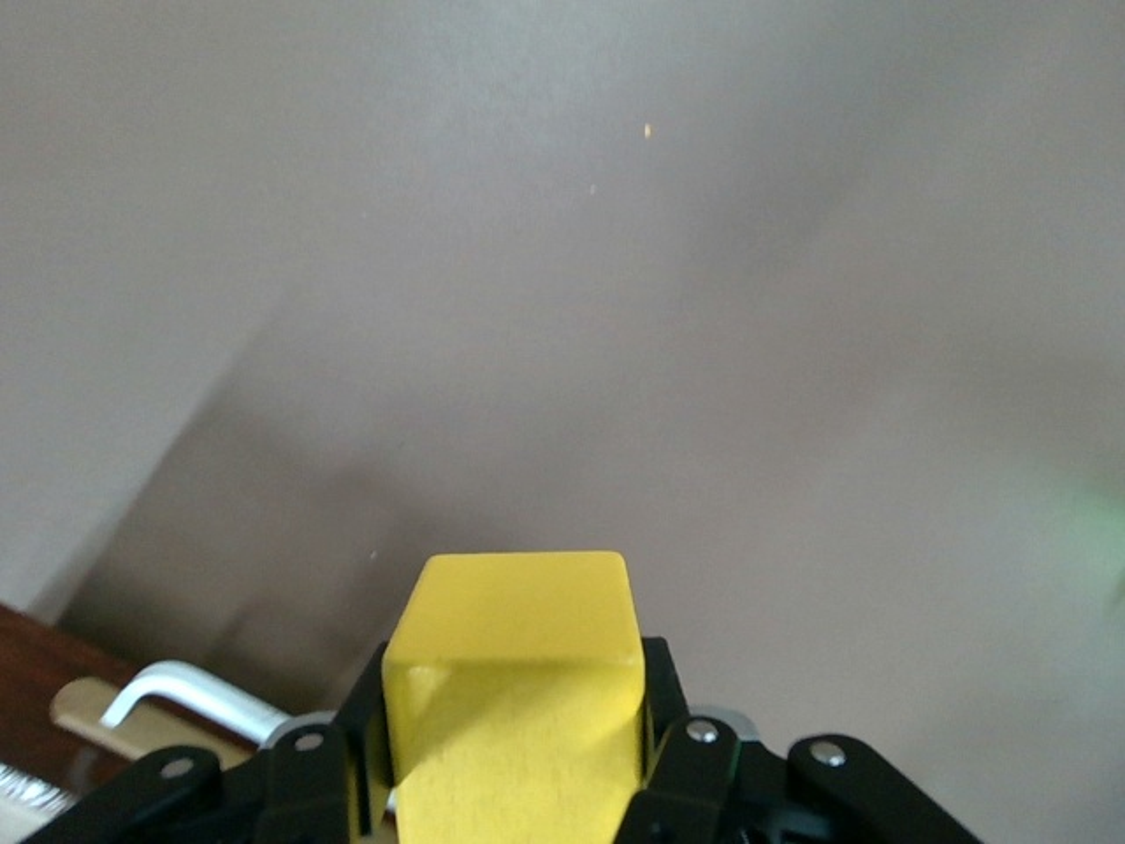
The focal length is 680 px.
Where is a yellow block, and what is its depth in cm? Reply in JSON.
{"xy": [514, 663], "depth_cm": 13.0}
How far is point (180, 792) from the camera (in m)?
0.10
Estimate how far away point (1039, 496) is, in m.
0.48
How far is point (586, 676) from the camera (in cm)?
13.0
